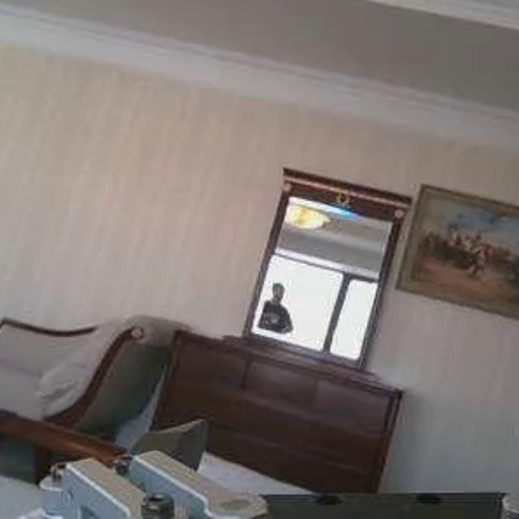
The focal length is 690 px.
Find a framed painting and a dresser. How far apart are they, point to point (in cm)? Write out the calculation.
Framed painting: at (483, 254), depth ≈ 377.5 cm
Dresser: at (308, 423), depth ≈ 331.3 cm
Difference in the image plane ≈ 125.7 cm
Depth difference = 377.5 - 331.3 = 46.2 cm
Straight-line distance = sqrt(difference in the image plane^2 + depth difference^2) = sqrt(125.7^2 + 46.2^2) = 133.9 cm
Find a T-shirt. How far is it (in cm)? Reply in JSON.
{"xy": [276, 318], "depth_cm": 383.5}
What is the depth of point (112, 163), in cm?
409.8
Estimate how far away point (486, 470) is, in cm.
363.9
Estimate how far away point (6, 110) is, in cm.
421.0
